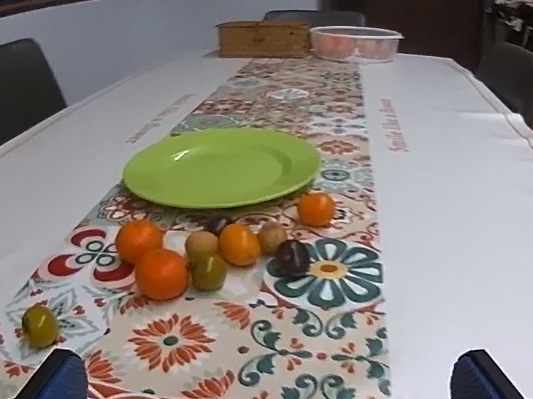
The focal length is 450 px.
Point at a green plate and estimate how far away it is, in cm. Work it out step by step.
Pixel: (212, 167)
Opposite edges: (123, 172), (319, 164)
Apparent size = √((319 - 123)² + (172 - 164)²) = 196 px
True size ≈ 21.8 cm
Depth = focal length × true size / apparent size = 450 × 21.8 / 196 = 50.1 cm
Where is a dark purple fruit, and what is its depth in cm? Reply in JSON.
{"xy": [293, 259], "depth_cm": 33.9}
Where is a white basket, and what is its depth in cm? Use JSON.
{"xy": [350, 45], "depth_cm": 115.4}
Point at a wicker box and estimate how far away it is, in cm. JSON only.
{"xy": [240, 39], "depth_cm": 121.6}
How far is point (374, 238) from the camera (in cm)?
39.5
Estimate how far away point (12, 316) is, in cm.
30.5
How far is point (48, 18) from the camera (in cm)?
137.5
